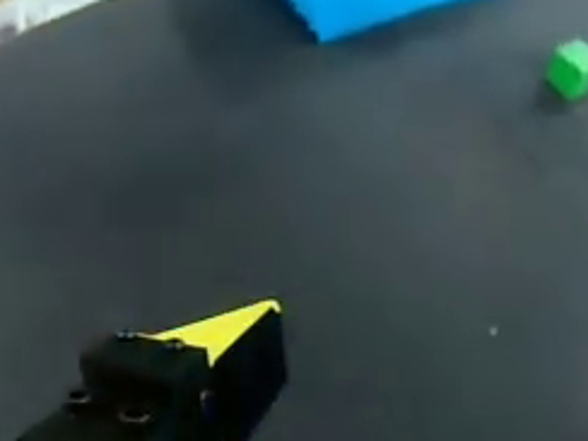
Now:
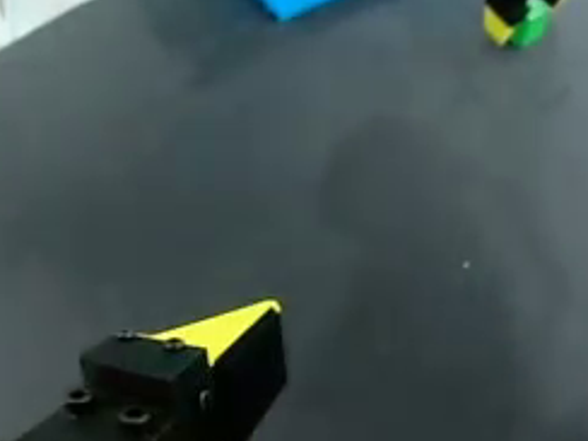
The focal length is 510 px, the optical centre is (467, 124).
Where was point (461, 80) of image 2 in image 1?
[503, 126]
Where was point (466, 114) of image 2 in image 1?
[505, 163]
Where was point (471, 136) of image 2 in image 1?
[508, 187]
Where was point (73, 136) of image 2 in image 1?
[91, 133]
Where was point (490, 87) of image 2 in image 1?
[532, 137]
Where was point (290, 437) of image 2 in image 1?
out of view
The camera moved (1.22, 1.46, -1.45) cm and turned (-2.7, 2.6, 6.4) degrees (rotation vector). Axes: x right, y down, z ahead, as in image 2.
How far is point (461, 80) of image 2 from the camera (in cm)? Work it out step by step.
Match in image 1: (503, 126)
Lens distortion: small
Without the rotation = (503, 126) rotated by (2.7, -2.6, -6.4) degrees = (479, 99)
Shift in y = 99 - 80 = 19 px
Pixels from centre = 99 - 124 = -25 px
Depth = (focal length * move down - pixels from centre * move ahead) / shift = (510 * 1.46 - (-25) * (-1.45)) / 19 = (744.6 - 36.25) / 19 = 708.35 / 19 = 37.3 cm
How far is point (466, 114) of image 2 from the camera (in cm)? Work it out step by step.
Match in image 1: (505, 163)
Lens distortion: small
Without the rotation = (505, 163) rotated by (2.7, -2.6, -6.4) degrees = (485, 136)
Shift in y = 136 - 114 = 22 px
Pixels from centre = 136 - 124 = 12 px
Depth = (focal length * move down - pixels from centre * move ahead) / shift = (510 * 1.46 - 12 * (-1.45)) / 22 = (744.6 - (-17.4)) / 22 = 762 / 22 = 34.6 cm
